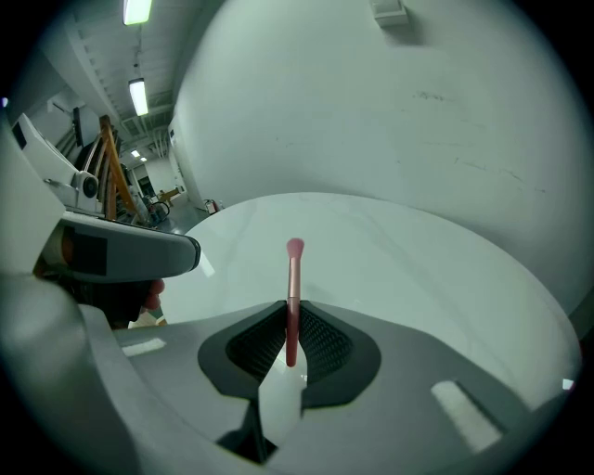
Report the depth value at the point at (193,185). Give it in centimetres. Just the number.
233.5
distance from camera to the point at (219,339)? Give it in centimetres. Just the number.
5.5
what is distance of the point at (276,313) to the camera
Give it in centimetres. Just the number.
9.3
Which one is deeper in the image, the point at (385,139) or the point at (372,308)?
point at (385,139)
the depth at the point at (384,299)? Give it in centimetres. Just the number.
15.9
Camera-to-point at (405,287) range? Give it in centimetres. Just the number.
16.6
Give an estimate of the distance between the point at (384,299) and the point at (372,308). Give it in centimetres. Just the number.
2.3
